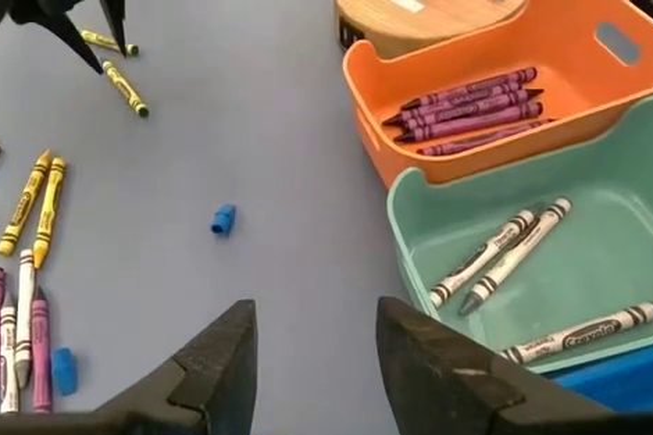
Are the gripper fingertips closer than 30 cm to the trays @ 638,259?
yep

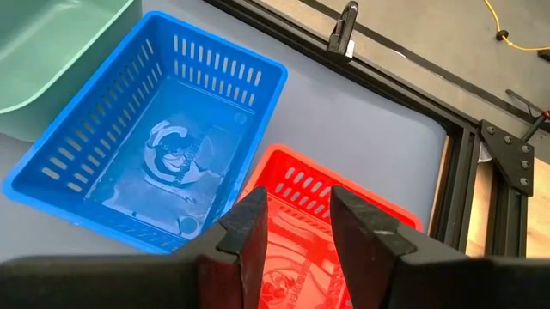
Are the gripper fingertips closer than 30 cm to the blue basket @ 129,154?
yep

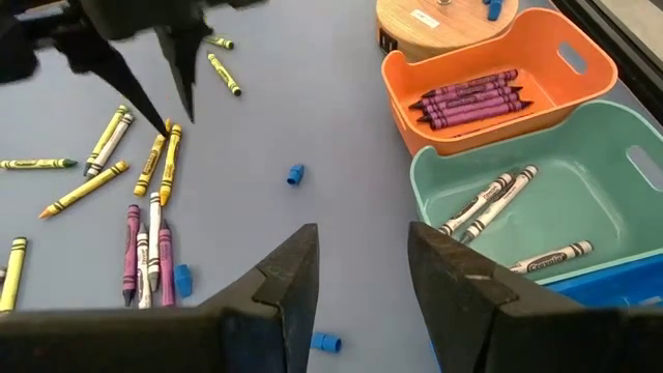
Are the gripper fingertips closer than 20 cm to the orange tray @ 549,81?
nope

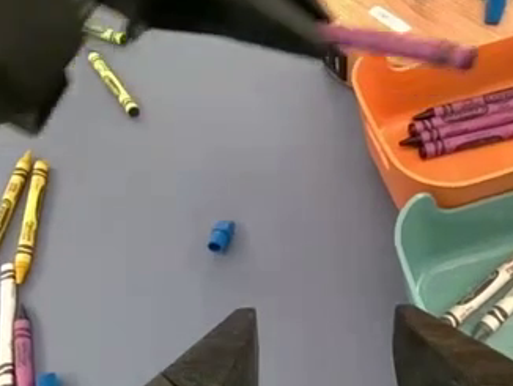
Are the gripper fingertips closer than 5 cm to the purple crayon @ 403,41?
nope

